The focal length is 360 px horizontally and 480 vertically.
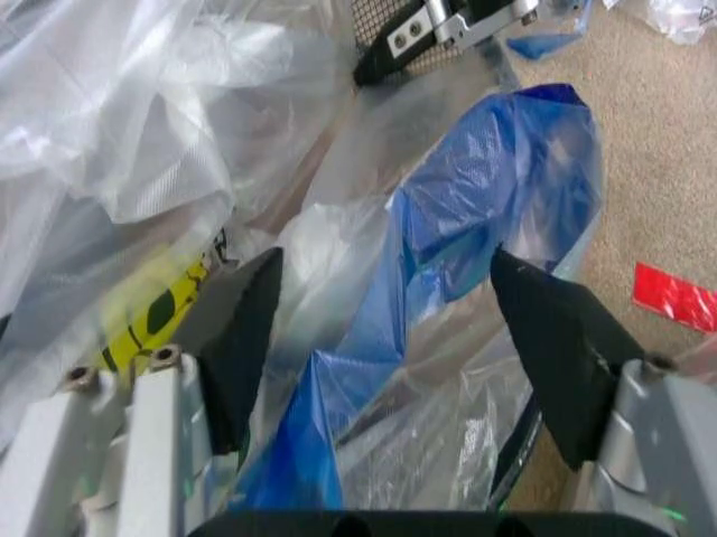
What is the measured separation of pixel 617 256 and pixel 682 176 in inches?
6.73

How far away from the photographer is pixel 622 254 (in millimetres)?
489

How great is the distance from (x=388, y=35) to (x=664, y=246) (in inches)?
20.01

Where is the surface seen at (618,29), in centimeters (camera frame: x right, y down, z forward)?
(47.3, -32.2, 64.9)

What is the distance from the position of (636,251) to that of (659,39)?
1.202ft

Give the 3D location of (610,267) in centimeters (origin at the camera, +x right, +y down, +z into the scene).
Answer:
(33.9, -0.1, 48.2)

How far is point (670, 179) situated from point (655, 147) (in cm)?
4.5

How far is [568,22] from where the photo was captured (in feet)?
1.822

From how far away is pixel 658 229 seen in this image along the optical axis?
505 millimetres

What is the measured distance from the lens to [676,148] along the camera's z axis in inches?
21.99

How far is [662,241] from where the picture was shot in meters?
0.500

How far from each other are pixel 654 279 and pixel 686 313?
4.7 cm

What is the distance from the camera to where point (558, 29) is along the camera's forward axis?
0.564 m

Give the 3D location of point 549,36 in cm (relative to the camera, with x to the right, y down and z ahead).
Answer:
(30.6, -27.5, 57.0)

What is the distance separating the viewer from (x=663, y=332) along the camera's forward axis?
46.1 centimetres

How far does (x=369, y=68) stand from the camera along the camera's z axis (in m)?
0.220

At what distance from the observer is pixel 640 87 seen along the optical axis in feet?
1.964
